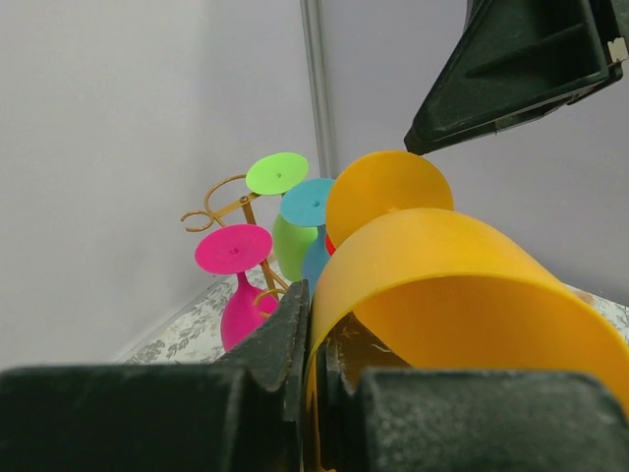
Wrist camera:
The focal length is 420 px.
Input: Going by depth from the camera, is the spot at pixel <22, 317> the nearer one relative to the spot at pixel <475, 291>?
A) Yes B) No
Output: B
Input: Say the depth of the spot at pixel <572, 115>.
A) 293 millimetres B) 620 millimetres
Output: B
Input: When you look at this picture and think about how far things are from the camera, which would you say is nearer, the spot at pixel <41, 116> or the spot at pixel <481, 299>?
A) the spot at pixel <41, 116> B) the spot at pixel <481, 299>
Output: B
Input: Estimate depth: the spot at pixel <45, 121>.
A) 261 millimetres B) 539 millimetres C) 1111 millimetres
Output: B
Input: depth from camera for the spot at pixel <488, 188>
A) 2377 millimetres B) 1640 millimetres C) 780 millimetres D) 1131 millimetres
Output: C
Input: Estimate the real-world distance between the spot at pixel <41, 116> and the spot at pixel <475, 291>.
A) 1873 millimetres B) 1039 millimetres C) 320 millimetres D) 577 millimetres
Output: D
